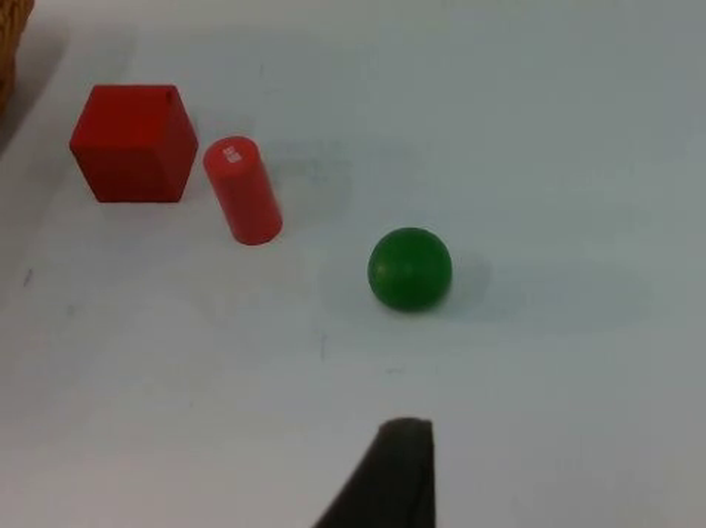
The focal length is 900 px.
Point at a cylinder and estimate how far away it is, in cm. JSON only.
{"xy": [244, 190], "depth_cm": 47.0}
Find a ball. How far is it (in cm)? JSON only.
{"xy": [410, 268], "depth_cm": 44.8}
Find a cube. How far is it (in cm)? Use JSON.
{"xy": [135, 144], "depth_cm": 49.1}
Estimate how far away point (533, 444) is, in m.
0.42
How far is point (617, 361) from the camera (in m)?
0.45
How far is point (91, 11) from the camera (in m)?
0.65
